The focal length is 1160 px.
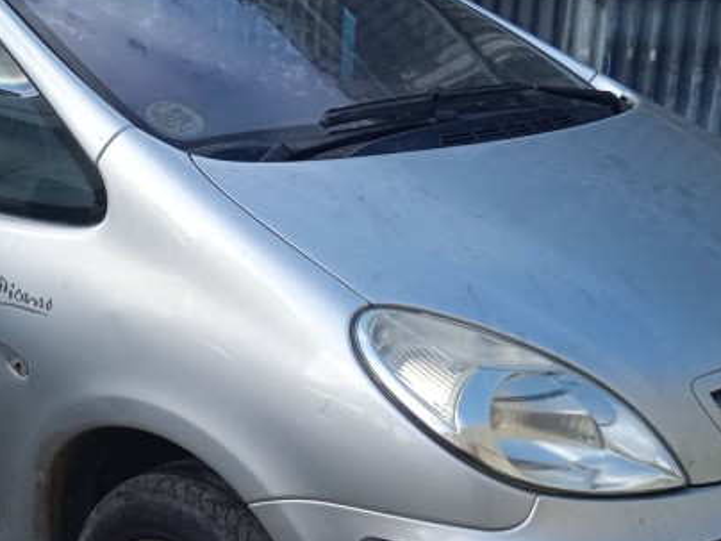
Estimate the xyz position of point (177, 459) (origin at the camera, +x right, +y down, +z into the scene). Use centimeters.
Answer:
(-34, 35, 213)

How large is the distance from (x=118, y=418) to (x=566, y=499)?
2.59ft

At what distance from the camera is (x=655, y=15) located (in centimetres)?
509

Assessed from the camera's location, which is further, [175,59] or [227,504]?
[175,59]

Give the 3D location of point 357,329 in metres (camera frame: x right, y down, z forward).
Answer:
(0.00, 0.09, 1.80)

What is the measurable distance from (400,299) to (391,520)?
13.8 inches

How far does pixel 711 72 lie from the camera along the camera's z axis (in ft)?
16.3

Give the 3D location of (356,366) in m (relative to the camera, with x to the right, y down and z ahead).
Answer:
(-0.01, 0.15, 1.77)

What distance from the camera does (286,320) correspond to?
1829mm

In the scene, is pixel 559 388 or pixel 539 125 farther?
pixel 539 125

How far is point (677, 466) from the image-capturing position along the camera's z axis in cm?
177

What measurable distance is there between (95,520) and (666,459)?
1.03m

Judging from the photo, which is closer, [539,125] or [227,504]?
[227,504]

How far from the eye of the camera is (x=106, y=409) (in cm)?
203

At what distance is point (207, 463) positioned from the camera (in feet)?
6.23

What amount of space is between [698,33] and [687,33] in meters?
0.05

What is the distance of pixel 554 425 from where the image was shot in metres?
1.77

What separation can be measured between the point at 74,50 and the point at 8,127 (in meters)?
0.20

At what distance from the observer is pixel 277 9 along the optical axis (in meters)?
2.69

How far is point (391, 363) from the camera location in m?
1.78

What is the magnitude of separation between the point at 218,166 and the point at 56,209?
13.4 inches
